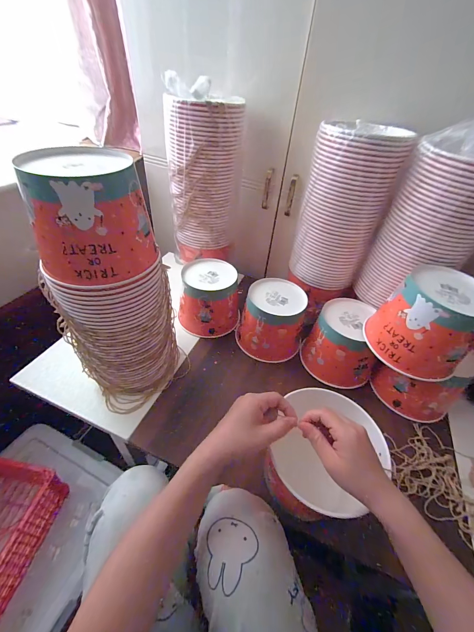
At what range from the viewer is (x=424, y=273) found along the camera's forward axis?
0.435 metres

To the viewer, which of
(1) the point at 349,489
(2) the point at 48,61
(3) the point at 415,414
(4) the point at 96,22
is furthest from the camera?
(2) the point at 48,61

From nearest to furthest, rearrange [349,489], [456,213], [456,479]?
[349,489], [456,213], [456,479]

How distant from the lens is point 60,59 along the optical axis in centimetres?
130.3

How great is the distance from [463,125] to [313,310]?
40.7 cm

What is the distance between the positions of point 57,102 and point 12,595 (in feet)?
6.435

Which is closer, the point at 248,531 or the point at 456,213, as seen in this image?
the point at 248,531

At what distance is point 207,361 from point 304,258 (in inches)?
12.94

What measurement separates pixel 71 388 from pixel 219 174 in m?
0.563

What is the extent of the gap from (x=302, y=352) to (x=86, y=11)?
1179 millimetres

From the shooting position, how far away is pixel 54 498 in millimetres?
709

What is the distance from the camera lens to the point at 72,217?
310 mm

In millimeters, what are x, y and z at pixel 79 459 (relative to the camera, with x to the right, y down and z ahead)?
(-521, 474, 874)

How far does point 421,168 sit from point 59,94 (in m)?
1.780

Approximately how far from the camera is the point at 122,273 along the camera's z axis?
376 mm

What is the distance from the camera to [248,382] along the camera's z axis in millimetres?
592

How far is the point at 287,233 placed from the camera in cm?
80.2

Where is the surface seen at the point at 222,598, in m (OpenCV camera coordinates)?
(-0.016, 0.311, 0.291)

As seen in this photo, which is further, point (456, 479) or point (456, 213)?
point (456, 479)

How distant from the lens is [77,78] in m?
1.357

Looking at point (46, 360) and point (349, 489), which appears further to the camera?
point (46, 360)

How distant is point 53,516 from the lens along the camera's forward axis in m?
0.724

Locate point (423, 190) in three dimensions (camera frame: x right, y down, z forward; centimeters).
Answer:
(30.4, -20.4, 43.2)
